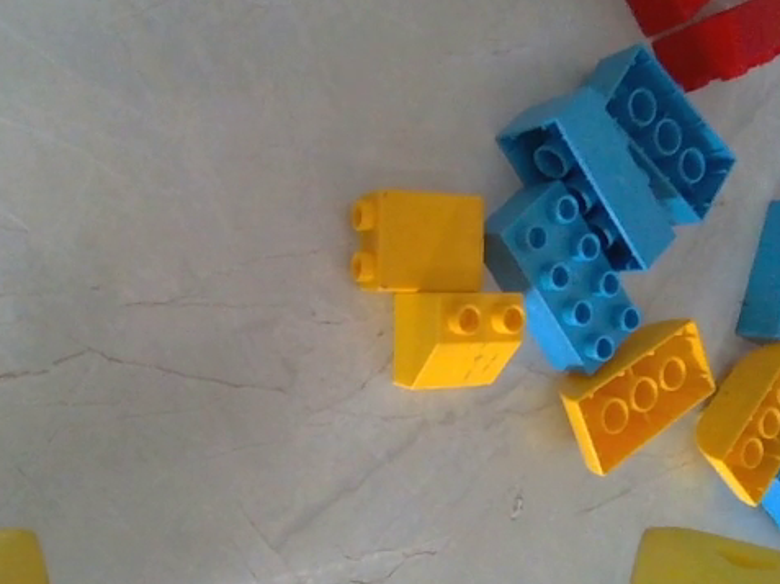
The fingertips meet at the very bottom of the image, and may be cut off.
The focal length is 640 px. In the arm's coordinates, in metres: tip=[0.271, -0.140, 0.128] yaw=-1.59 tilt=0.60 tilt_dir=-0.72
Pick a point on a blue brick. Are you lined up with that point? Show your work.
Blue brick: pixel (545, 256)
Spot straight below the gripper: (188, 436)
Error right in the image ≈ 0.116 m
Error up in the image ≈ 0.055 m
Image right, in the arm's axes = (cos(yaw), sin(yaw)) = (cos(-1.59), sin(-1.59)) = (-0.019, -1.000)
Image up, in the arm's axes = (-sin(yaw), cos(yaw)) = (1.000, -0.019)
Move = error right * image right + error up * image up = 0.116 * (-0.019, -1.000) + 0.055 * (1.000, -0.019) = (0.053, -0.117) m
New position = tip + move = (0.271, -0.140) + (0.053, -0.117) = (0.324, -0.257) m
Length of the move = sqrt(0.053^2 + (-0.117)^2) = 0.128 m
Lined up (within 0.02 m)? 0.128 >= 0.02, so no
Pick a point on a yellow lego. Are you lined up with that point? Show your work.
Yellow lego: pixel (658, 378)
Spot straight below the gripper: (188, 436)
Error right in the image ≈ 0.171 m
Error up in the image ≈ 0.011 m
Image right, in the arm's axes = (cos(yaw), sin(yaw)) = (cos(-1.59), sin(-1.59)) = (-0.019, -1.000)
Image up, in the arm's axes = (-sin(yaw), cos(yaw)) = (1.000, -0.019)
Move = error right * image right + error up * image up = 0.171 * (-0.019, -1.000) + 0.011 * (1.000, -0.019) = (0.008, -0.171) m
New position = tip + move = (0.271, -0.140) + (0.008, -0.171) = (0.279, -0.311) m
Length of the move = sqrt(0.008^2 + (-0.171)^2) = 0.171 m
Lined up (within 0.02 m)? 0.171 >= 0.02, so no
